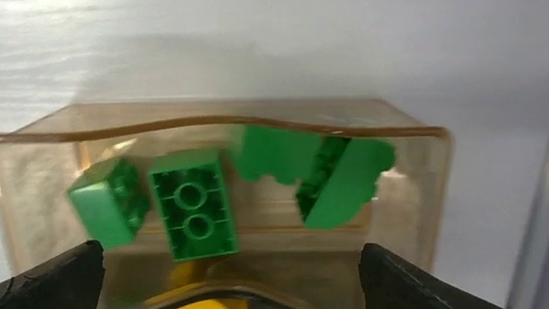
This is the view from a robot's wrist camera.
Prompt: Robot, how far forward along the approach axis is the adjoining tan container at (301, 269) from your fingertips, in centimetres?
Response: 4.3

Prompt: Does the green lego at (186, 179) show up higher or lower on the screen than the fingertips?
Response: higher

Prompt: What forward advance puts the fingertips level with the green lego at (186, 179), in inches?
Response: 2.1

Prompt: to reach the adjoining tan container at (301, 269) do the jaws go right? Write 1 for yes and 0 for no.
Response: 1

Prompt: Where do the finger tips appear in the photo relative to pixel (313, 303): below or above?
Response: above

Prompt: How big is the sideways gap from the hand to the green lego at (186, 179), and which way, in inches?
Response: 0.8 left

